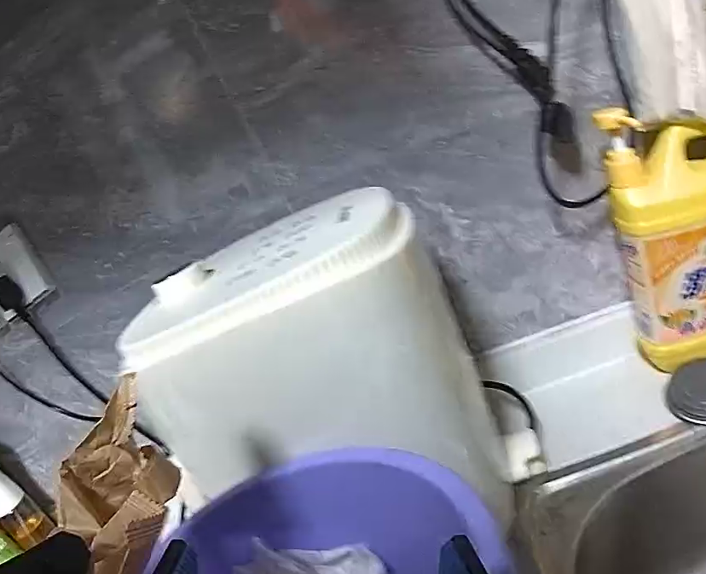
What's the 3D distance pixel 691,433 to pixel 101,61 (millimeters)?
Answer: 609
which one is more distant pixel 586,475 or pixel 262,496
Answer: pixel 586,475
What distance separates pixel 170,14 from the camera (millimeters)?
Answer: 409
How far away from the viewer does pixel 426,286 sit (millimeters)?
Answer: 293
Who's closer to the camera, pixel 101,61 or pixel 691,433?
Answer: pixel 691,433
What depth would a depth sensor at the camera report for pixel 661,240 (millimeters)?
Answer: 384
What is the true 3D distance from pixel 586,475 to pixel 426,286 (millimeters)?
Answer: 222
